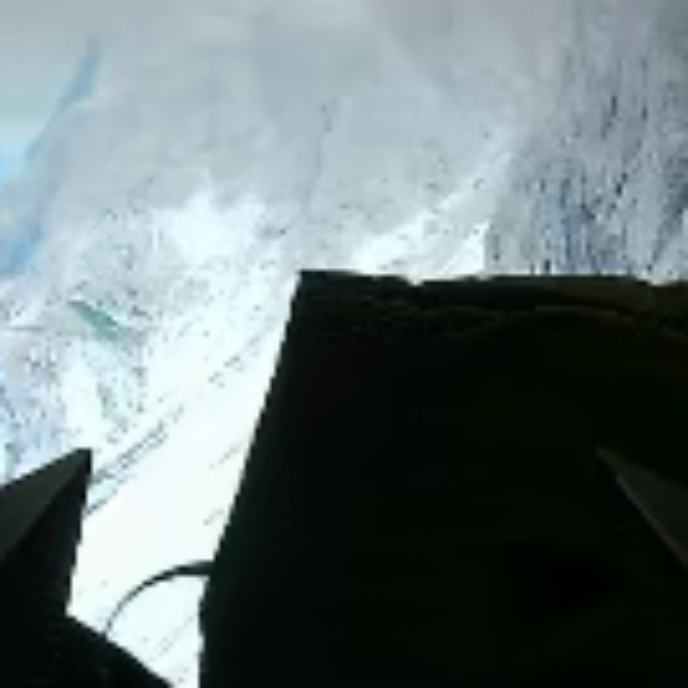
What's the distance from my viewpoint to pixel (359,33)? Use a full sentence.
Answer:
Looking through the camera, pixel (359,33) is about 56.2 cm away.
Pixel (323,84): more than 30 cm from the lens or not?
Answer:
yes
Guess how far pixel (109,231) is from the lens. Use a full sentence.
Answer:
The distance from the camera to pixel (109,231) is 52.9 cm.
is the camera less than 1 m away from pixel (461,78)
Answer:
yes
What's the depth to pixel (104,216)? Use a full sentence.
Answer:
The camera sees pixel (104,216) at a depth of 53.3 cm.
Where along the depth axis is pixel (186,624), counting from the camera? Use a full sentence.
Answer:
Pixel (186,624) is at a depth of 46.1 cm.
